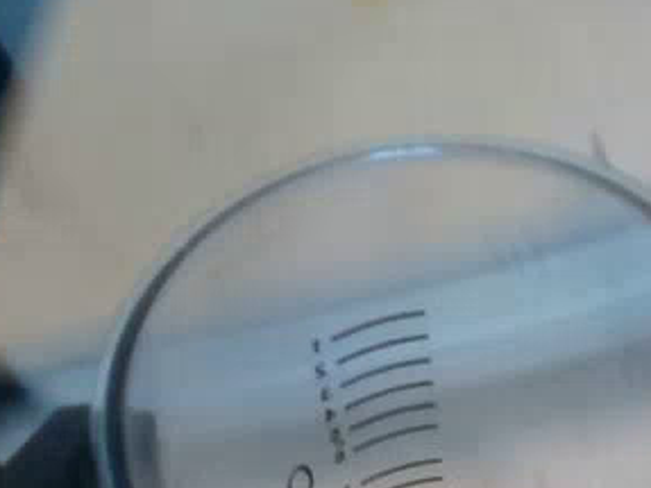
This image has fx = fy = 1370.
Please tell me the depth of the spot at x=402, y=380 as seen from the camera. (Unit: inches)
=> 5.6
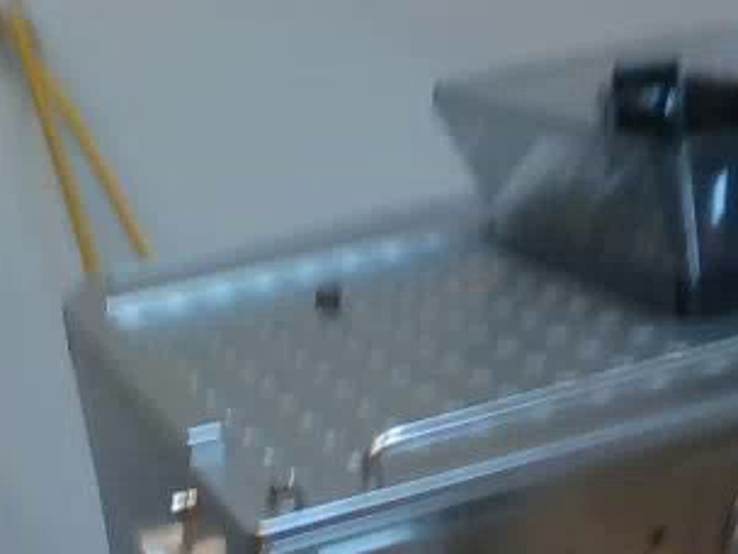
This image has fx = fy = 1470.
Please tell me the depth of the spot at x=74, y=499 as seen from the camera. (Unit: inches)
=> 52.3
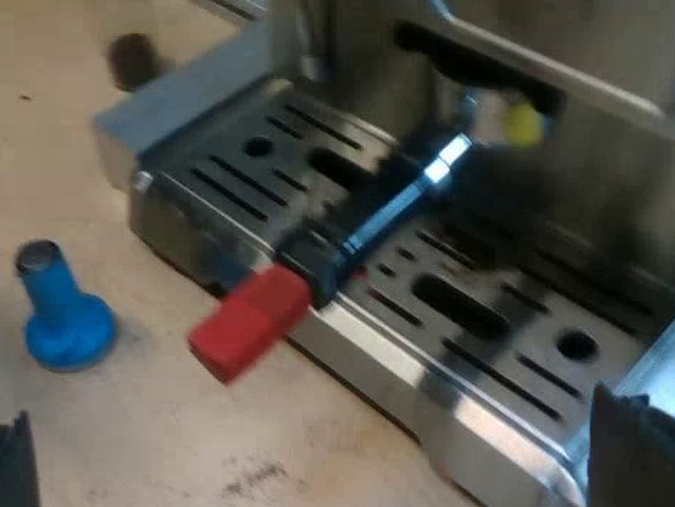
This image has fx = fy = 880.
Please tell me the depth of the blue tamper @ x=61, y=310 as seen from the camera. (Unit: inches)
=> 18.4
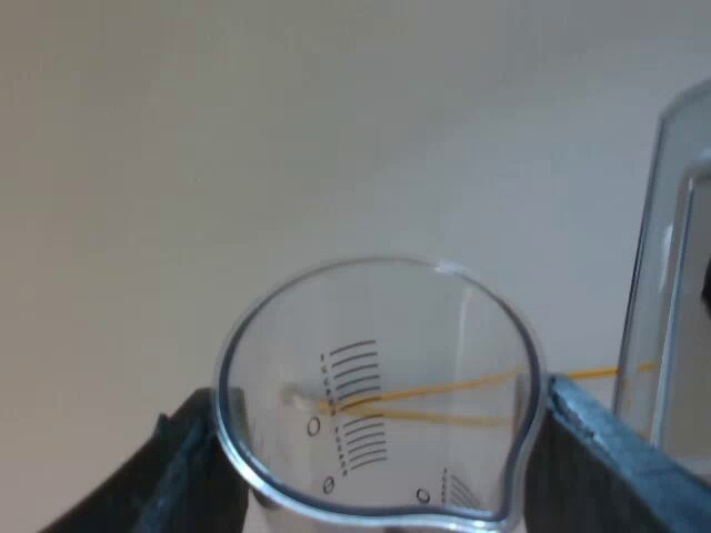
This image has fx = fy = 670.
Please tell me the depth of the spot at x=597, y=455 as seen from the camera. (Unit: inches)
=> 3.5
